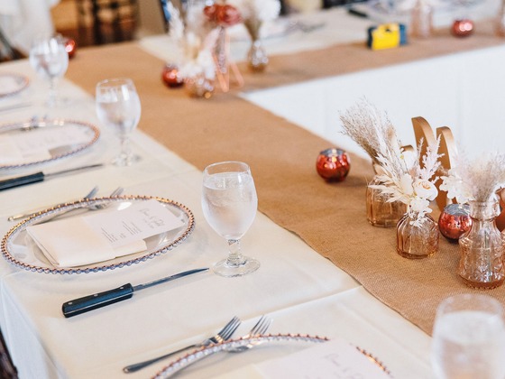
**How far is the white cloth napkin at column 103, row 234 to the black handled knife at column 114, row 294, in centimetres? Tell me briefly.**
Estimated: 17 centimetres.

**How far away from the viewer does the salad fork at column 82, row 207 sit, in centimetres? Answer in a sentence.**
I'd say 206 centimetres.

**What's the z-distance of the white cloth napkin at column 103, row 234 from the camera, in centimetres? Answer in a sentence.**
It's roughly 192 centimetres from the lens.

